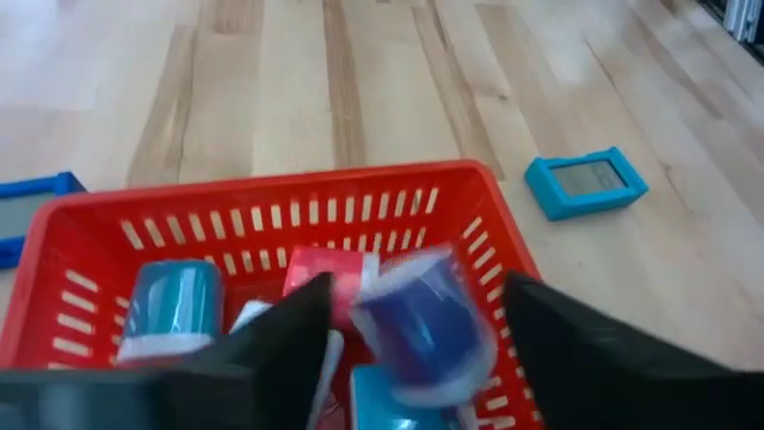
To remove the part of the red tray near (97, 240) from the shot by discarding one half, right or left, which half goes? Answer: left
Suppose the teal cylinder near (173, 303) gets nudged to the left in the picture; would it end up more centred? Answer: no
